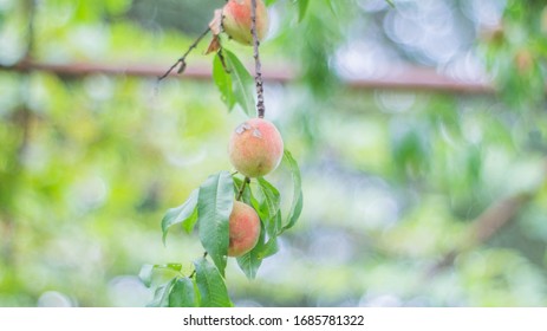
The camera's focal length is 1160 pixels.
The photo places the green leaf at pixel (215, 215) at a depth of 40.1 inches.
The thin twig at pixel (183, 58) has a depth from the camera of 44.6 inches.
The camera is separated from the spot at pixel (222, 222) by 39.9 inches.
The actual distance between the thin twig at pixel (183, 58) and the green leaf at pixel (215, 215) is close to 7.5 inches.
